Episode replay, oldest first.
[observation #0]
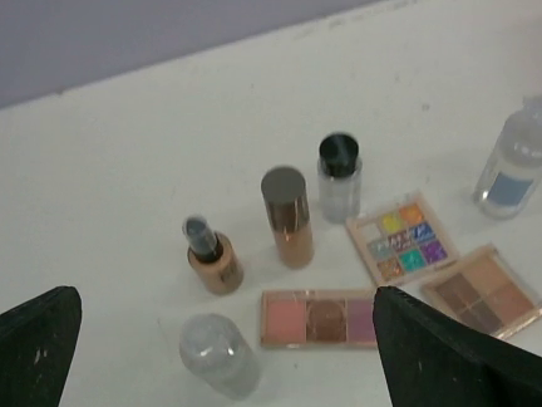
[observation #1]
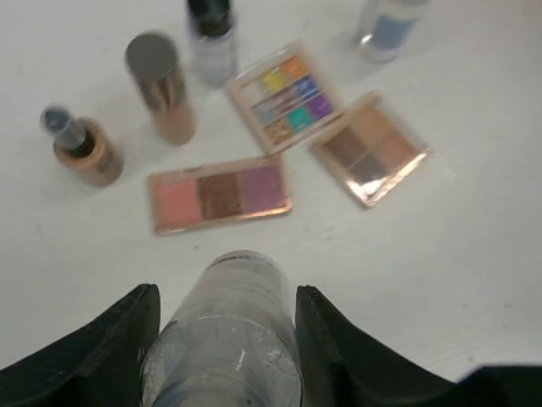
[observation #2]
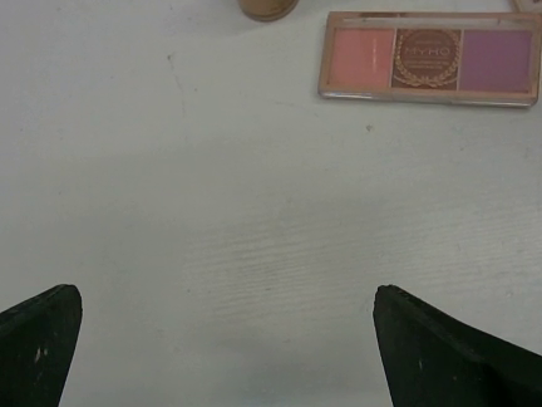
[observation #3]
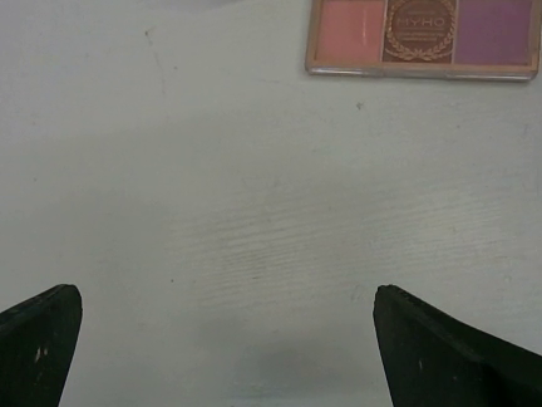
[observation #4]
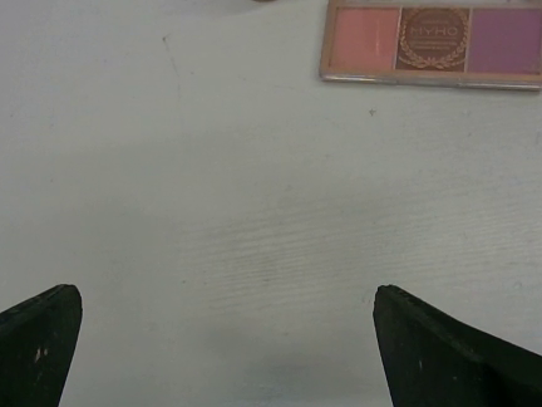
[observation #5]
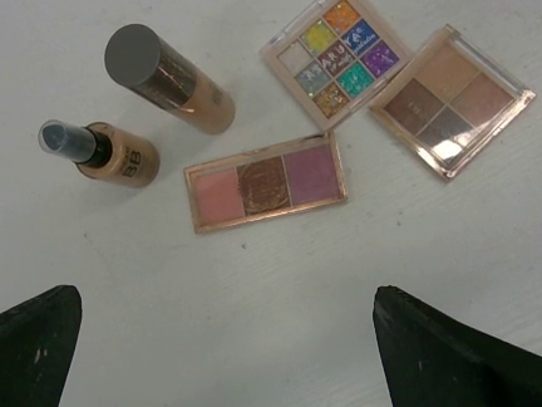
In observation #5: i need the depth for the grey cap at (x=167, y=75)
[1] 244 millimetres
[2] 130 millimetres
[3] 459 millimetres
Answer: [1]
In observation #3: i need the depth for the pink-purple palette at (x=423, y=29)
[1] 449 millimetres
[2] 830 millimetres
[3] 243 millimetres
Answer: [3]
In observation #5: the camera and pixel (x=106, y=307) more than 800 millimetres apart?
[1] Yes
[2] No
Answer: [2]
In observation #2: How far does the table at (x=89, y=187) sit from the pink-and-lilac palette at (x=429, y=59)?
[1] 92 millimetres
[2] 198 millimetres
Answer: [2]
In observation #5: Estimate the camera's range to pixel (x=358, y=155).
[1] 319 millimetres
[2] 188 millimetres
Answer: [1]
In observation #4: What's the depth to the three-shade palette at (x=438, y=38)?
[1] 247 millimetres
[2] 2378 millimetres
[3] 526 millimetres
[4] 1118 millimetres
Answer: [1]
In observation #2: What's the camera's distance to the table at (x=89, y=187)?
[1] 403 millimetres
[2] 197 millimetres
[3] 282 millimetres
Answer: [3]
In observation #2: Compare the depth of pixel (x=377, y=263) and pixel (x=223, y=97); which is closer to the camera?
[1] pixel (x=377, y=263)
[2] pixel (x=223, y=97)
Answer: [1]
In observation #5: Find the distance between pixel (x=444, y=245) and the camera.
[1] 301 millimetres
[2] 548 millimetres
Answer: [1]
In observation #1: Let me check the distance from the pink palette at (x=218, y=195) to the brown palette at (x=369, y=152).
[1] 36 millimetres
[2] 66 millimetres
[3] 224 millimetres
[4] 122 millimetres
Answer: [4]
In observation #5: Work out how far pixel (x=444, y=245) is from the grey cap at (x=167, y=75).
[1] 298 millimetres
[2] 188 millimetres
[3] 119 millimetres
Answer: [2]
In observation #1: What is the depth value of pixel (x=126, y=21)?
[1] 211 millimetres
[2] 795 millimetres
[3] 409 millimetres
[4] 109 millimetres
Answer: [3]
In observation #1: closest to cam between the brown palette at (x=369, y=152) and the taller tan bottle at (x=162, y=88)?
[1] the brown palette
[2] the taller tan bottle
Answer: [2]
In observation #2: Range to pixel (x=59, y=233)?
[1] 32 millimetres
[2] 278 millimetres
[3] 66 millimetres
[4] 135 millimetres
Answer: [2]
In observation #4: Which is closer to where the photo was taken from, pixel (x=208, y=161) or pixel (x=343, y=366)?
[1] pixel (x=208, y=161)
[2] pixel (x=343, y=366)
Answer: [2]
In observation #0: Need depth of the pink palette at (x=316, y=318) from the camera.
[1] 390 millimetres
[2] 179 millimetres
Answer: [1]
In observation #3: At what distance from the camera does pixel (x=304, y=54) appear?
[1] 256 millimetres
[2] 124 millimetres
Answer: [1]
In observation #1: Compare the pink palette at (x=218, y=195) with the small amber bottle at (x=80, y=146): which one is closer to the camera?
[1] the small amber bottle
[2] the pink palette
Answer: [1]
